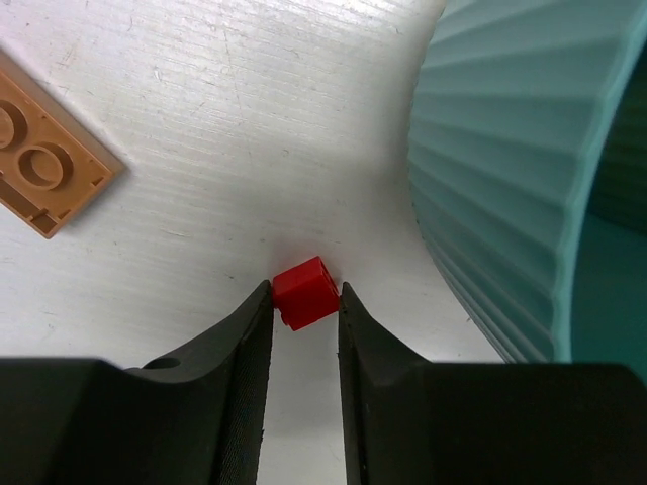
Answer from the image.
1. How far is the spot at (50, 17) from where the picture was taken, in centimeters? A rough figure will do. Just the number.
11
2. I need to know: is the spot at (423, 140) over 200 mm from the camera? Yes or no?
No.
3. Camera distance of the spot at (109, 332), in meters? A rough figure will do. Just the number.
0.15
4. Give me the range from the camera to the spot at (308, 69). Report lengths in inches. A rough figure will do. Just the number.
5
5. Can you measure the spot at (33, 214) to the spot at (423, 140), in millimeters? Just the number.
118
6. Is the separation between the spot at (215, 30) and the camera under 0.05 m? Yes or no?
No.
